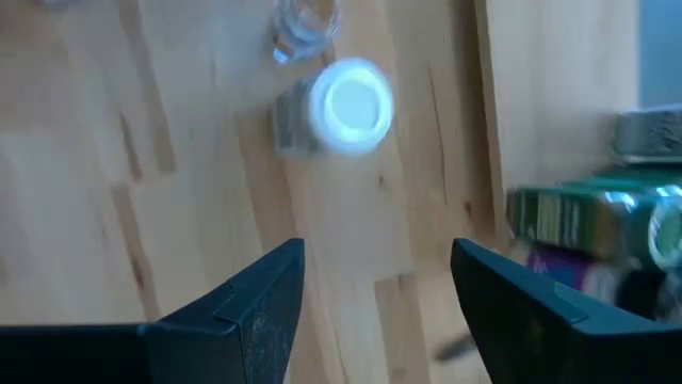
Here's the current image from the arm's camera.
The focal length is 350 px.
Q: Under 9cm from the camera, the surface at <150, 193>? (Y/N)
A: N
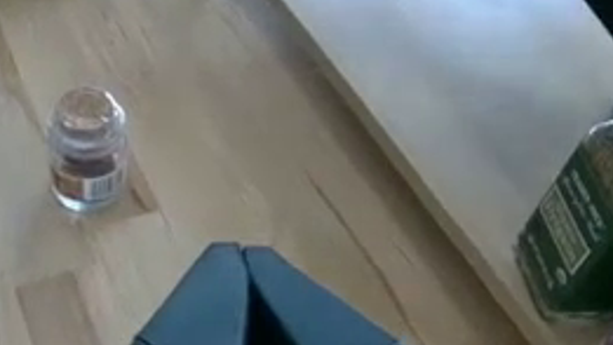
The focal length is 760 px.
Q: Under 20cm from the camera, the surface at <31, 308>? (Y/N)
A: N
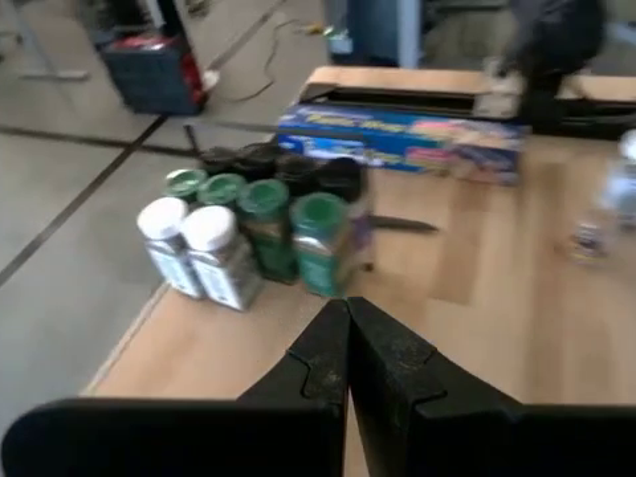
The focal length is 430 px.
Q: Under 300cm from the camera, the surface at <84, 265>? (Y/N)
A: Y
